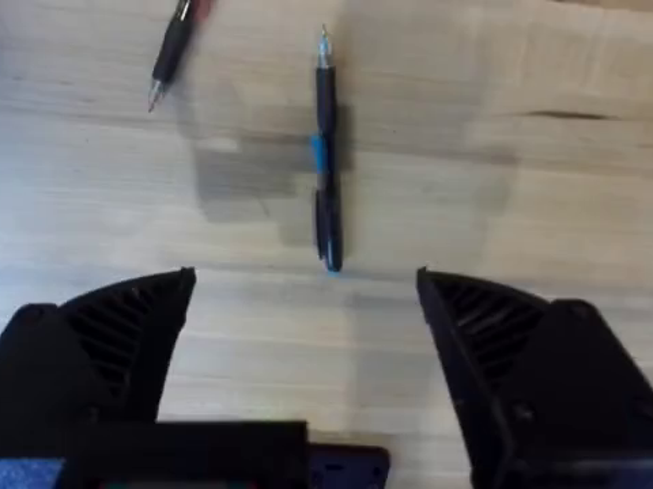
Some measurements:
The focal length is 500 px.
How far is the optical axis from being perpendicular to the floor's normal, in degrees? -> 63 degrees
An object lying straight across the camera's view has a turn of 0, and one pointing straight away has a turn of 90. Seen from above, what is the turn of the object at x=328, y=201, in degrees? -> 89 degrees
